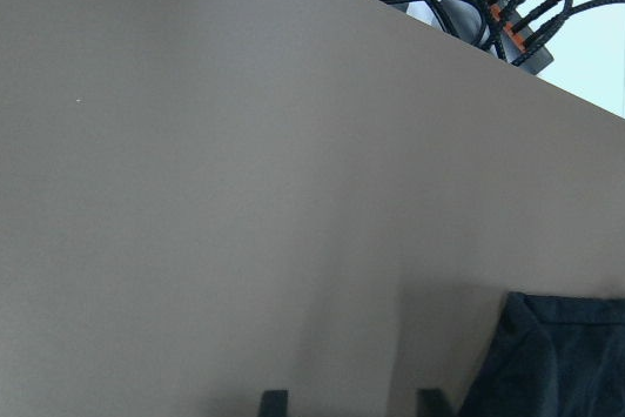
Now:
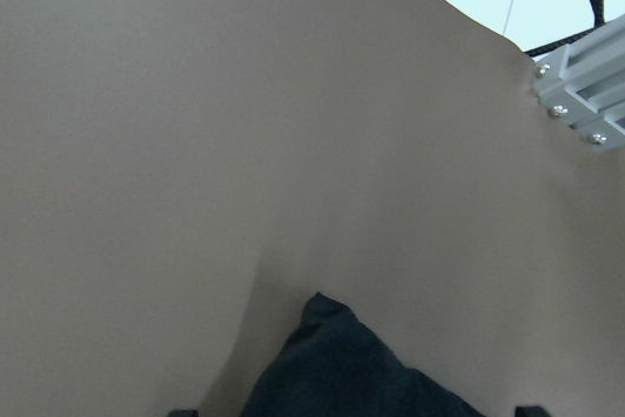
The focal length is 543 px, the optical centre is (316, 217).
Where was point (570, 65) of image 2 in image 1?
out of view
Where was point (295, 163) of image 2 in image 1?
[526, 274]
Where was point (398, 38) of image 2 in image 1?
[575, 150]
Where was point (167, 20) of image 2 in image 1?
[415, 177]
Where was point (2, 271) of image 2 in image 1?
[356, 398]
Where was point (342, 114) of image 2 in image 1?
[549, 225]
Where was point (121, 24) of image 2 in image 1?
[386, 187]
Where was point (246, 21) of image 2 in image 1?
[466, 164]
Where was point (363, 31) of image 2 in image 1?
[548, 151]
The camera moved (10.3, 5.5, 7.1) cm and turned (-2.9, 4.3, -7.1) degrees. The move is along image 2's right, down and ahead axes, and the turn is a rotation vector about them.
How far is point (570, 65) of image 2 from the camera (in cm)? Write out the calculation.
Match in image 1: out of view, so can't triangulate
Depth by eye ~ 30.5 cm
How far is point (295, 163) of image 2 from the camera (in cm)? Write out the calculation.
Match in image 1: (526, 274)
Lens distortion: small
Without the rotation = (526, 274) rotated by (2.9, -4.3, 7.1) degrees = (473, 268)
Shift in x = 473 - 295 = 178 px
Pixels from centre = 473 - 316 = 157 px
Depth = (focal length * move right - pixels from centre * move ahead) / shift = (543 * 10.3 - 157 * 7.1) / 178 = (5592.9 - 1114.7) / 178 = 4478.2 / 178 = 25.2 cm
